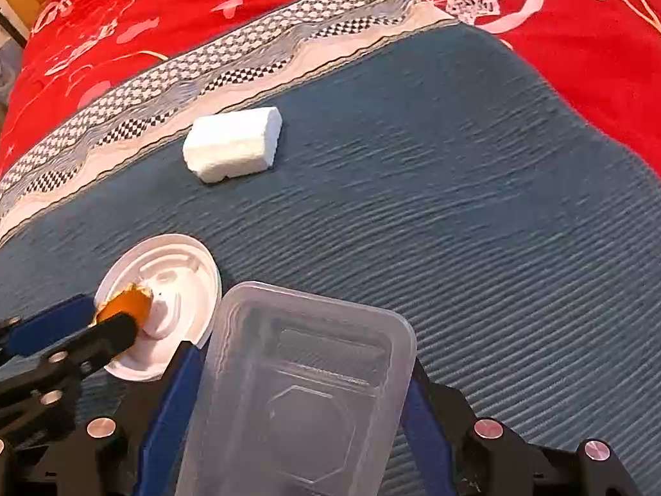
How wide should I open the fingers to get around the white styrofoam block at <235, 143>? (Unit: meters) 0.070 m.
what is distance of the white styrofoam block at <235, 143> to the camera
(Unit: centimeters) 26.2 cm.
